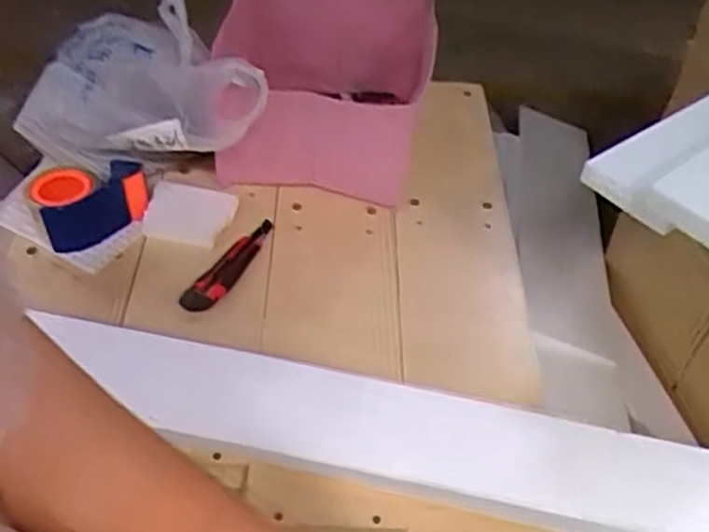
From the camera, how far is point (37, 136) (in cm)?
91.5

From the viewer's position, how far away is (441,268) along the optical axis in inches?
39.17

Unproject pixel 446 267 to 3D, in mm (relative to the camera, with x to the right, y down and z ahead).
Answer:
(125, 2, 994)

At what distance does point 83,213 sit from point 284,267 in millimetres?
258

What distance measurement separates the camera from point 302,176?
96.8cm

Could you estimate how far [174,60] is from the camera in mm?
867

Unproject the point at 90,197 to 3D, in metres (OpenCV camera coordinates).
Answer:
(-0.328, -0.085, 0.907)

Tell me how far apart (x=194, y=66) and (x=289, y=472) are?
1.612 feet

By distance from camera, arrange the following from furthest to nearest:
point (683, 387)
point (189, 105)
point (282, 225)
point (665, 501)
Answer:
1. point (683, 387)
2. point (282, 225)
3. point (189, 105)
4. point (665, 501)

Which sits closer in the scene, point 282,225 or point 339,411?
point 339,411

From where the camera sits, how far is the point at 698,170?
0.759 meters

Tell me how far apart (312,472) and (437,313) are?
1.065ft

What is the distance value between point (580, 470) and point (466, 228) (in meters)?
0.373

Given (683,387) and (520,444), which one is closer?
(520,444)

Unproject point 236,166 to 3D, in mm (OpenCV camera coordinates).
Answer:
(-155, -131, 962)

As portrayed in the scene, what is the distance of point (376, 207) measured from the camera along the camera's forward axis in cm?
99.5

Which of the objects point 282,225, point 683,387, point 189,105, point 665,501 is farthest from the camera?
point 683,387

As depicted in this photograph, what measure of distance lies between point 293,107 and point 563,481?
0.505 metres

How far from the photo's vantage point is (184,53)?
0.871 meters

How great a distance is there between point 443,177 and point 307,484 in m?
0.481

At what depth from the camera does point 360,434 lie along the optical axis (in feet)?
2.552

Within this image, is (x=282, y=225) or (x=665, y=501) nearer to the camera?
(x=665, y=501)

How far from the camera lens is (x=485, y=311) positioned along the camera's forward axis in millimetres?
944
